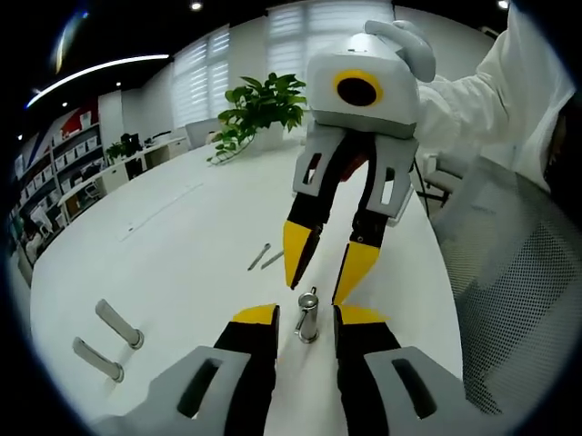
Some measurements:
[INFO] the spot at pixel (441, 282) vs the spot at pixel (150, 183) nearer: The spot at pixel (441, 282)
[INFO] the spot at pixel (459, 213)/the spot at pixel (281, 70) farther from lens: The spot at pixel (281, 70)
[INFO] depth order the spot at pixel (350, 102) vs the spot at pixel (200, 256) - farther: The spot at pixel (200, 256)
